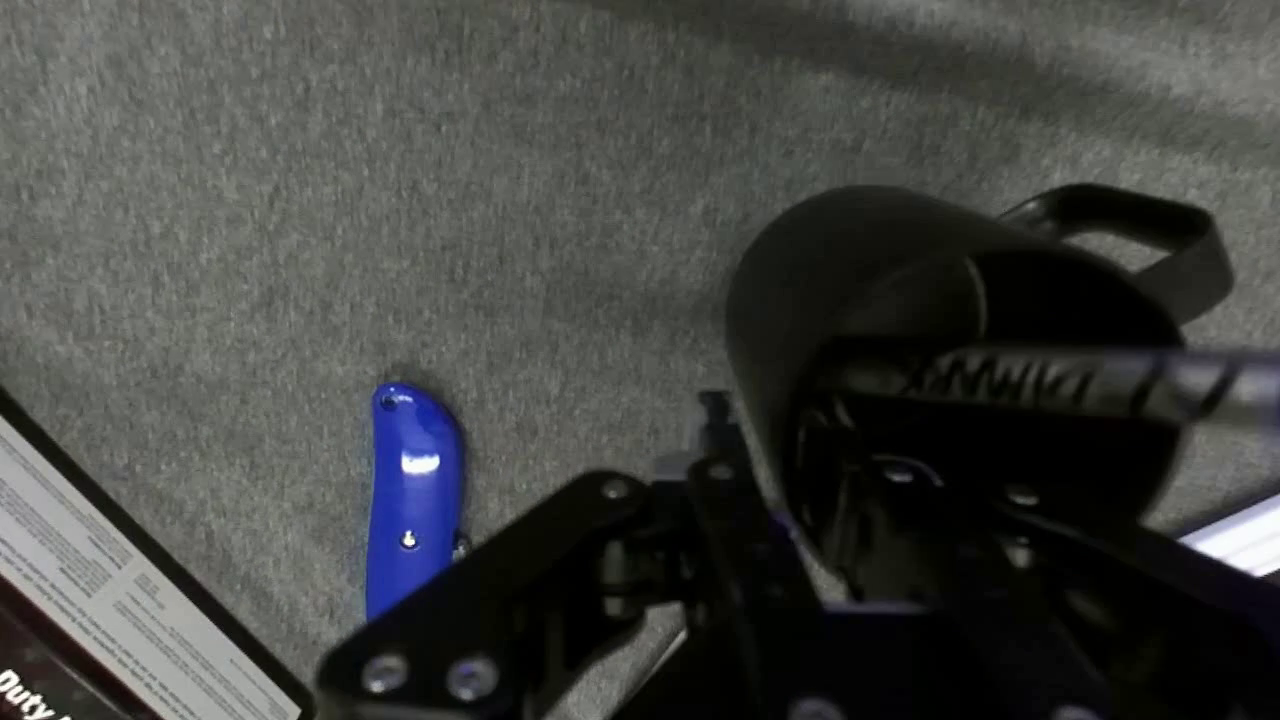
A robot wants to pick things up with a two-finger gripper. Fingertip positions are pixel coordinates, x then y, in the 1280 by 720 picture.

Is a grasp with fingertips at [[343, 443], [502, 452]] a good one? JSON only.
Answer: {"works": true}

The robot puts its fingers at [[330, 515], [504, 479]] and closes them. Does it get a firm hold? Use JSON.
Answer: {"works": true}

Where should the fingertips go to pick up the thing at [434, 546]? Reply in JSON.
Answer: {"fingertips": [[346, 489], [493, 511]]}

